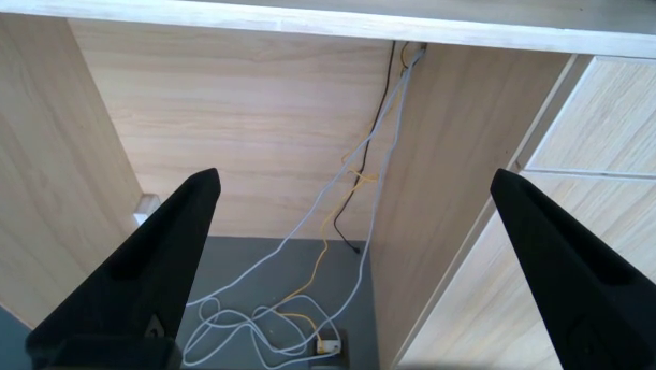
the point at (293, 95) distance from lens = 36.7 inches.
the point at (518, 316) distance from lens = 25.1 inches.
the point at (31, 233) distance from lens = 29.5 inches.
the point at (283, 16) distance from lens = 10.3 inches.
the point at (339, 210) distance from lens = 48.2 inches.
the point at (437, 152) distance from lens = 25.5 inches.
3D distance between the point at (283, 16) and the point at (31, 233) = 30.8 inches.
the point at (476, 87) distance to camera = 19.9 inches.
